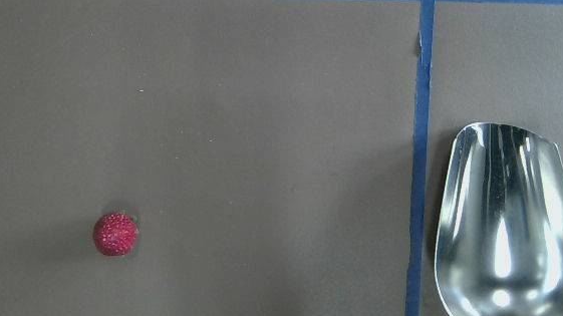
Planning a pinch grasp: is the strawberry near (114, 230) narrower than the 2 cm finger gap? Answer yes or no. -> No
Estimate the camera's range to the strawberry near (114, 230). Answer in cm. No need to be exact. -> 34 cm
